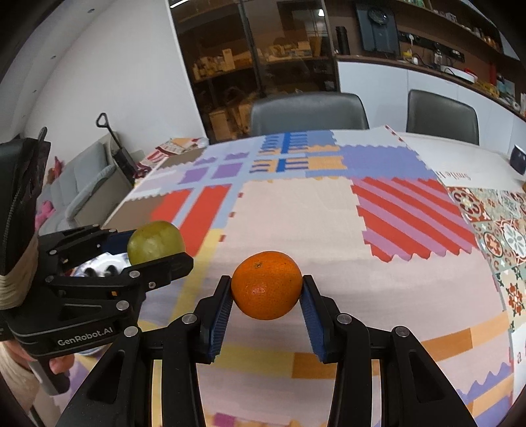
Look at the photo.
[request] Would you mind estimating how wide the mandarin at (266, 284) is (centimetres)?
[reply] Approximately 3.9 centimetres
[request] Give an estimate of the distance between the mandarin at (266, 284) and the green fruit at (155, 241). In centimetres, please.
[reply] Approximately 8.9 centimetres
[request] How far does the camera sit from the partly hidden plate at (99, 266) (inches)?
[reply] Approximately 10.8 inches
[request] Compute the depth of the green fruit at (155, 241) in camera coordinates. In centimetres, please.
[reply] Approximately 13.2 centimetres
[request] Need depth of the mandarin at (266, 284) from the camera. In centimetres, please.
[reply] Approximately 9.6 centimetres
